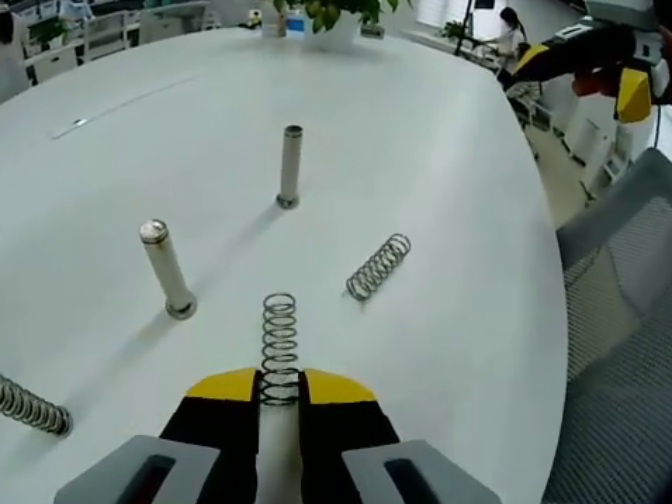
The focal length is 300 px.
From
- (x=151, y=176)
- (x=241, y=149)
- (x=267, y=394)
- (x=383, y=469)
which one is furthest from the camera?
(x=241, y=149)

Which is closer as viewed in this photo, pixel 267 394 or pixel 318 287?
pixel 267 394

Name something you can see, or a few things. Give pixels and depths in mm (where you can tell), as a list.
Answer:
- mesh chair (658, 307)
- loose spring (377, 268): 176 mm

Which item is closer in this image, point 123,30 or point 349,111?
point 349,111

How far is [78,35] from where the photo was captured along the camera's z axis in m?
1.552

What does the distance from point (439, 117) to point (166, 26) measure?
164.5cm

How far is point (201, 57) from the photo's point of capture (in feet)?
1.713

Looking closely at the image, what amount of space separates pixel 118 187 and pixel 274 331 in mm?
177

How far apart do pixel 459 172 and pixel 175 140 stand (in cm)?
29.7

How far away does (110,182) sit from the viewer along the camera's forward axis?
0.193 m

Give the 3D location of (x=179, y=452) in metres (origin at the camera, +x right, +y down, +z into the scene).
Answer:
(-0.032, 0.045, 0.048)

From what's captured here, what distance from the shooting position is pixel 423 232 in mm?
215

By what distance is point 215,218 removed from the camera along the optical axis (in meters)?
0.187

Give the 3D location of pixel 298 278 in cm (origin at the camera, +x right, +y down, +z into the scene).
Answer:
(-2.1, 1.5, 16.8)

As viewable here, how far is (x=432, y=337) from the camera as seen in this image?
0.157 meters

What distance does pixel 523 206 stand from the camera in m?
0.279

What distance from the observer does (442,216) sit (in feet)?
0.766

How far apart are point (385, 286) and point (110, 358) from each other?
15.7 cm
